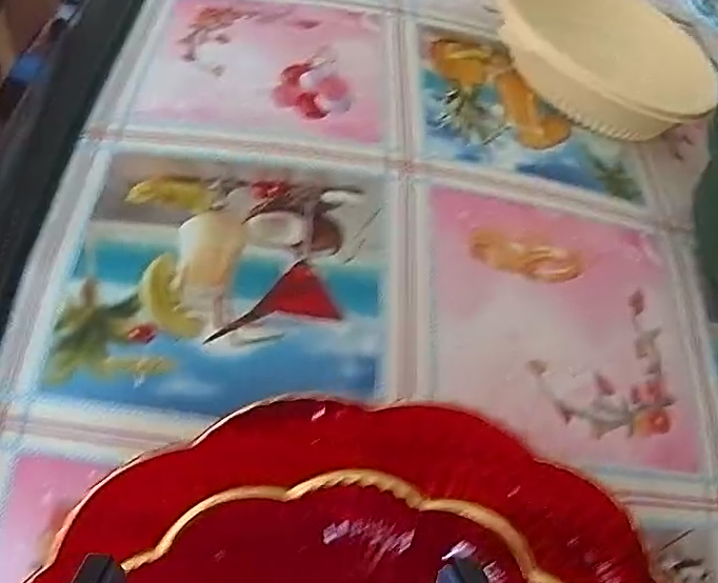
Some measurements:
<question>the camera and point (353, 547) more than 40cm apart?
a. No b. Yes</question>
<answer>a</answer>
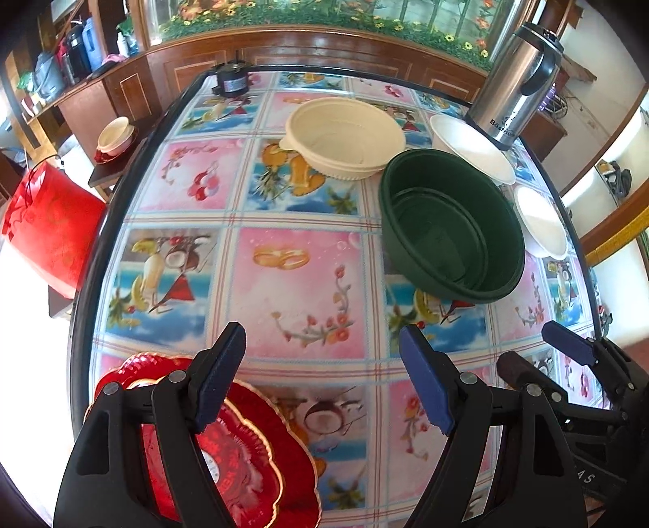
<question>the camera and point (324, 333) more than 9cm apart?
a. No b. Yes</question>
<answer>b</answer>
